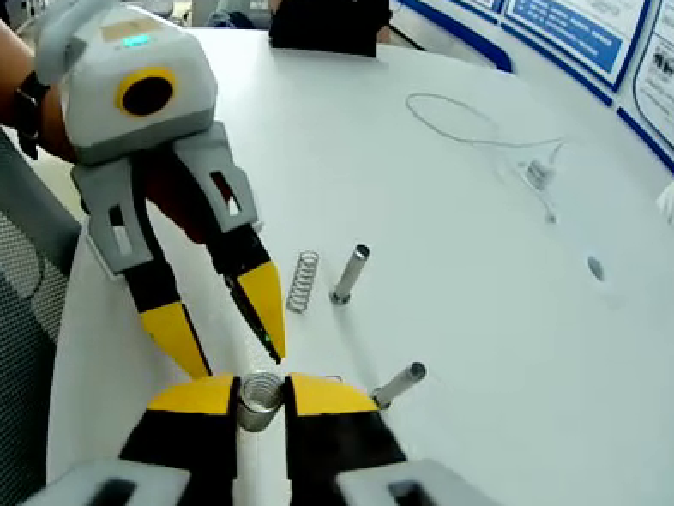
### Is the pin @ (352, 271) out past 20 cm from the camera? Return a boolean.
true

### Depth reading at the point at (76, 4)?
9.8 cm

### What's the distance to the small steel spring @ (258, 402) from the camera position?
11.8 cm

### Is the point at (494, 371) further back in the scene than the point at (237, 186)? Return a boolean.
true

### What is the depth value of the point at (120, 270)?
14.3 cm

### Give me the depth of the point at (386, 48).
76.0 cm

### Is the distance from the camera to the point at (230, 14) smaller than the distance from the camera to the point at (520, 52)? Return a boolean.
true

